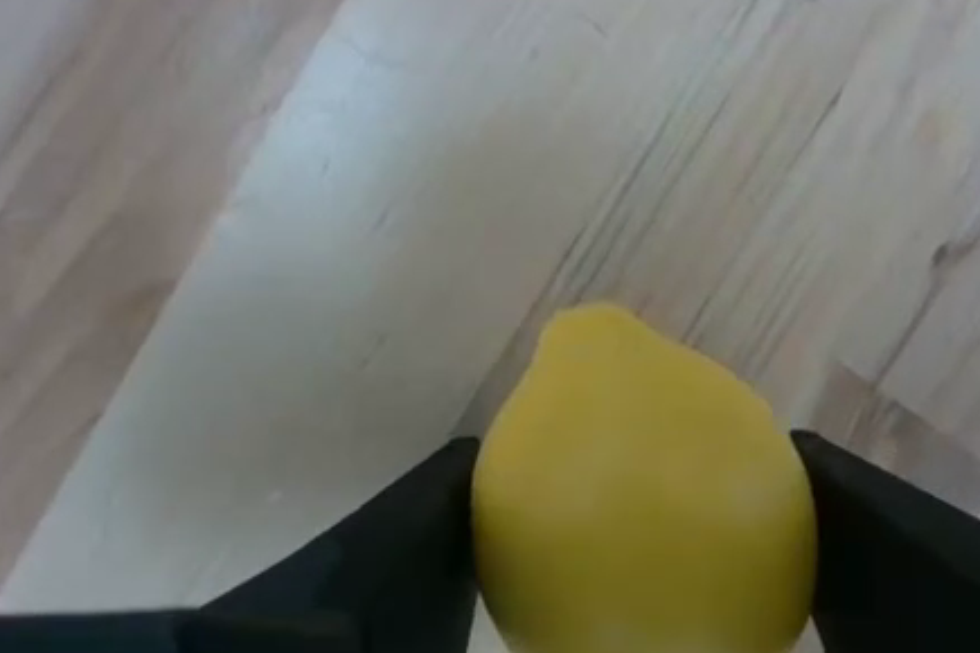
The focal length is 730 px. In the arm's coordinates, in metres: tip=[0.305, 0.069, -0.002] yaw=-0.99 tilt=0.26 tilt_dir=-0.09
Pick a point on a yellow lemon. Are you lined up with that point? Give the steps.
Yellow lemon: at (640, 521)
Where the gripper would land: (630, 470)
Offset right in the image ≈ -0.006 m
Offset up in the image ≈ 0.004 m
Image right, in the arm's axes = (cos(yaw), sin(yaw)) = (cos(-0.99), sin(-0.99)) = (0.549, -0.836)
Image up, in the arm's axes = (-sin(yaw), cos(yaw)) = (0.836, 0.549)
Move = offset right * image right + offset up * image up = -0.006 * (0.549, -0.836) + 0.004 * (0.836, 0.549) = (0.000, 0.007) m
Goal = tip + move = (0.305, 0.069) + (0.000, 0.007) = (0.305, 0.076) m
Distance to move = sqrt(0.000^2 + 0.007^2) = 0.007 m
Lined up (within 0.02 m)? 0.007 < 0.02, so yes
